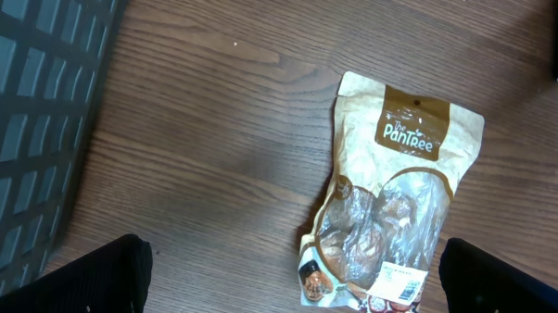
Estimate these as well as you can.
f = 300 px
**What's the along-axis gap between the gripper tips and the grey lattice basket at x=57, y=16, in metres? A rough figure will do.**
About 0.12m.

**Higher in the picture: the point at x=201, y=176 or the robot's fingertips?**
The point at x=201, y=176.

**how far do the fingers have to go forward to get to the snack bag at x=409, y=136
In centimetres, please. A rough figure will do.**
About 19cm.

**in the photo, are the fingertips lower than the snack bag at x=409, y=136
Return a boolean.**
True.

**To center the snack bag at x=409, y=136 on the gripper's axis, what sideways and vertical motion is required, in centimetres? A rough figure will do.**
Right: 12cm, then down: 5cm.

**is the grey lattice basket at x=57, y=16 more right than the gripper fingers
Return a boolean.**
False

